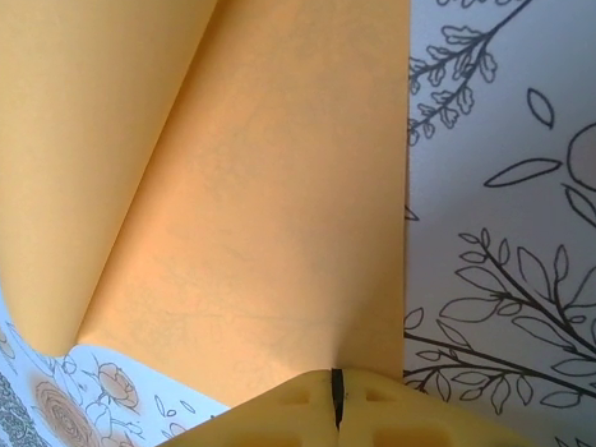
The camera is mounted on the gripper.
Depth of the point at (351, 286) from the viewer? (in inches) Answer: I'd say 3.3 in.
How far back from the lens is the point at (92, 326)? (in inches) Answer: Somewhere near 5.8 in.
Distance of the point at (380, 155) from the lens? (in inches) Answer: Maybe 2.8 in.
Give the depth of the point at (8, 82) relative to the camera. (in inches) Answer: Maybe 3.0 in.
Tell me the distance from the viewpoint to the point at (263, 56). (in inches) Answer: Its depth is about 2.9 in.
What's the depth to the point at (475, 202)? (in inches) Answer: It's 2.5 in away.
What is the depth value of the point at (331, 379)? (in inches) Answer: Looks like 3.3 in.
